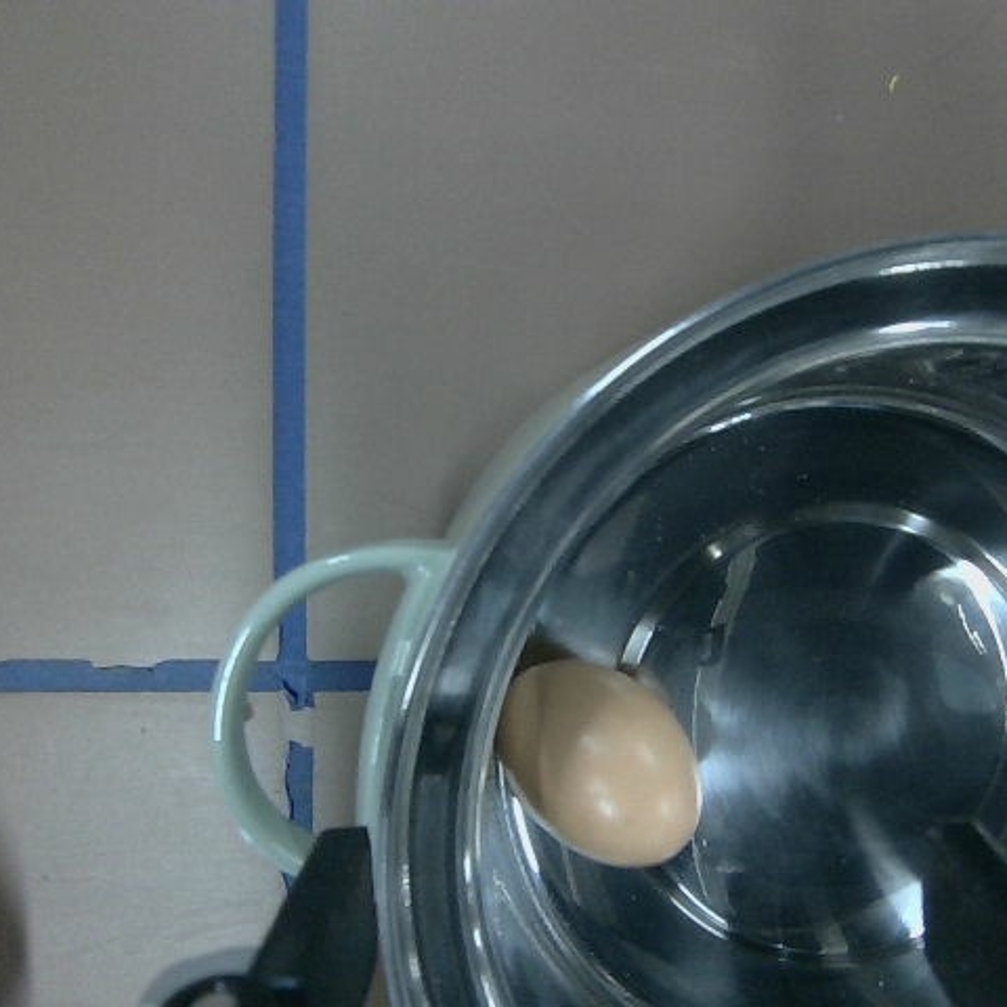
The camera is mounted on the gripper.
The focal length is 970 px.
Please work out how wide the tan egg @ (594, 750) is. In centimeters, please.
4.4
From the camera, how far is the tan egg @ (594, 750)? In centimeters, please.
23.7
